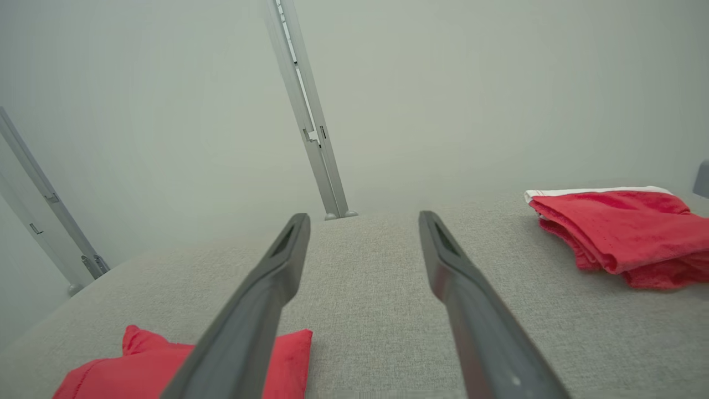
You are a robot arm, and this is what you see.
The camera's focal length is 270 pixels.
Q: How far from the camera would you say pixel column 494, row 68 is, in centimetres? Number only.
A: 62.2
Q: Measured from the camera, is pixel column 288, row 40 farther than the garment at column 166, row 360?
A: yes
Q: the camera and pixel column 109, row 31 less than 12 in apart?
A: no
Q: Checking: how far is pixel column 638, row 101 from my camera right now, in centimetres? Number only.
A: 59.9
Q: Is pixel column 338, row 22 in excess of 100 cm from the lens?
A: no
